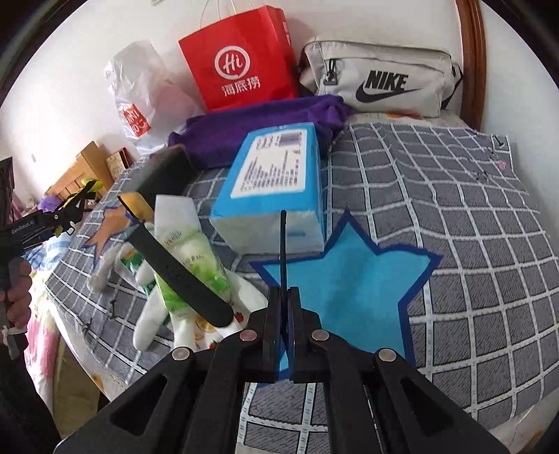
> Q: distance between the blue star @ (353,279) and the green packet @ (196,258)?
Around 13.3 cm, point to point.
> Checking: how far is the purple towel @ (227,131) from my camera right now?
Close to 42.6 cm.
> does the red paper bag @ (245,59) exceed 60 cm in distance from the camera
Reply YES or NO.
NO.
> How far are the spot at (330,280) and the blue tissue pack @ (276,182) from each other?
9.3 cm
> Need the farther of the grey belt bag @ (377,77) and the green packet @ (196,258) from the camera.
My answer is the grey belt bag.
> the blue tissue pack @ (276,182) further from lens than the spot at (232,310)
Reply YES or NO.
YES.
